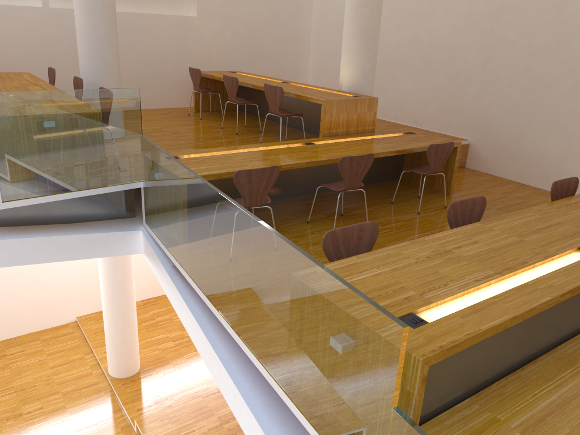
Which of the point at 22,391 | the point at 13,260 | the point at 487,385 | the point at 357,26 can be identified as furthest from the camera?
the point at 22,391

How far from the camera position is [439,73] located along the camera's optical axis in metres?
6.94

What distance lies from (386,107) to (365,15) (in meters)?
2.37

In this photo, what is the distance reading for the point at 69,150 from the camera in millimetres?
3809

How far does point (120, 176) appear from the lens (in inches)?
163

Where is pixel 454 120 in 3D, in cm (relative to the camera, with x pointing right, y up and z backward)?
(225, 133, -687)

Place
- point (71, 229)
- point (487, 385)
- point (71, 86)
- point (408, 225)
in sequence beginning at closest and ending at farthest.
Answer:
point (487, 385) → point (71, 229) → point (408, 225) → point (71, 86)

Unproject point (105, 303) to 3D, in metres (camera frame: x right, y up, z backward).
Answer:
(-2.39, -1.11, -6.50)

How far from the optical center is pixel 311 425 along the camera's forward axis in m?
2.24

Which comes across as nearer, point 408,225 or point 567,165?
point 408,225

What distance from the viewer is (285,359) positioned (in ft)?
7.78

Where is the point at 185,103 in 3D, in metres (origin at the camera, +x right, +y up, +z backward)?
(-1.69, 1.84, -8.14)

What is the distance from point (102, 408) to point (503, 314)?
5.84 meters

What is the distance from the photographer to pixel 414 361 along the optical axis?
176 centimetres

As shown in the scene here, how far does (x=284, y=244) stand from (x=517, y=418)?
115cm

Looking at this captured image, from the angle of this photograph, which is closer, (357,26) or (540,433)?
(540,433)

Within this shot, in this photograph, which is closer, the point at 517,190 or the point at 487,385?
the point at 487,385

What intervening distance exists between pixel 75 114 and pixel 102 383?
4.44m

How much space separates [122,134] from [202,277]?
1522 millimetres

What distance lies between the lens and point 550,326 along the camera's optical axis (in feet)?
7.58

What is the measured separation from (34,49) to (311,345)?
20.9ft

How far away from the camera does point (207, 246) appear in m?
3.10

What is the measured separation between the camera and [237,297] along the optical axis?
2786 millimetres
